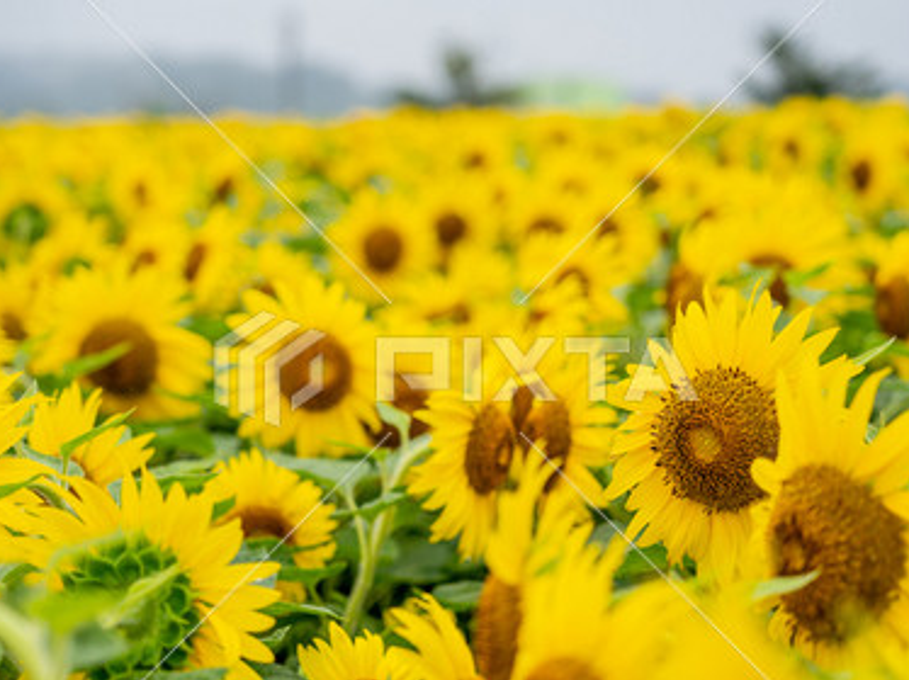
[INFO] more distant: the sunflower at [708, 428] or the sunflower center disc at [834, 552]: The sunflower.
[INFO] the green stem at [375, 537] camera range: 1.42 m.
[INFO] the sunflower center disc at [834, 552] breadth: 0.10 m.
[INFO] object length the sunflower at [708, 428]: 0.19 m.
